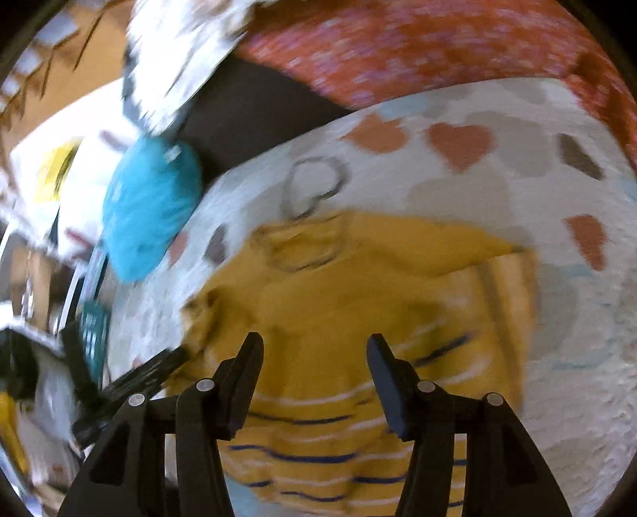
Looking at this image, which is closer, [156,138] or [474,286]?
[474,286]

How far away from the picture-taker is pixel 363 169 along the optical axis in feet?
0.949

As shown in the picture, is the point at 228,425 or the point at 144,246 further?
the point at 144,246

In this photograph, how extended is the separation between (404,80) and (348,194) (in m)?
0.238

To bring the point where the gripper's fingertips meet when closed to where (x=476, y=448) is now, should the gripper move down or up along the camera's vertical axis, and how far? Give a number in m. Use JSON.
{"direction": "down", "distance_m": 0.020}

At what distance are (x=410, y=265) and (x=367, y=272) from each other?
0.039 meters

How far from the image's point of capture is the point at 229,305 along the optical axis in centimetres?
28.5

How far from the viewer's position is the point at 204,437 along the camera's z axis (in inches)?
2.05

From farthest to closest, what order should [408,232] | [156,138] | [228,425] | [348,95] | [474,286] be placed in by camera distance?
[156,138] > [348,95] > [408,232] > [474,286] > [228,425]

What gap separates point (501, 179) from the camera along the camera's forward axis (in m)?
0.189

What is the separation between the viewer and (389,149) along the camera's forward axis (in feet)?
0.913

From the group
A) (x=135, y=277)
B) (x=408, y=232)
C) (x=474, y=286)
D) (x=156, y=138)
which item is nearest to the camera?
(x=474, y=286)

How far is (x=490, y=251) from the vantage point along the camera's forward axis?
6.55 inches

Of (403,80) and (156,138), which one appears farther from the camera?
(156,138)

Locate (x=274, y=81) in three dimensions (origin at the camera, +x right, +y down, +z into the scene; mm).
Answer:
(-68, -326, 317)

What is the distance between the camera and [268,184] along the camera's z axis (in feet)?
1.269

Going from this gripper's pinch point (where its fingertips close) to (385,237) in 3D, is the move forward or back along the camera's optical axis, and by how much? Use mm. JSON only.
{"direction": "forward", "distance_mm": 89}

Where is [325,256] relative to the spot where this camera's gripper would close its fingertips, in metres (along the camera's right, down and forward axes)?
(0.010, -0.055, 0.124)

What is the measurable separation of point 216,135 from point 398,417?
0.556 metres

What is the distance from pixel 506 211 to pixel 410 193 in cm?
10.8

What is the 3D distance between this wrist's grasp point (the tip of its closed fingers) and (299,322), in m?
0.094

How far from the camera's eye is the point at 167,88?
0.807 ft

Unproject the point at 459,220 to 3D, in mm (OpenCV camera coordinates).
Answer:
(141, -51, 205)

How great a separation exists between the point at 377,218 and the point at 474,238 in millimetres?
96

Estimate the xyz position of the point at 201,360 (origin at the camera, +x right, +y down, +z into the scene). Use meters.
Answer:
(-0.131, 0.101, 0.252)

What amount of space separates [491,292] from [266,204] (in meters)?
0.326

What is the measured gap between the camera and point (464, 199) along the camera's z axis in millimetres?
208
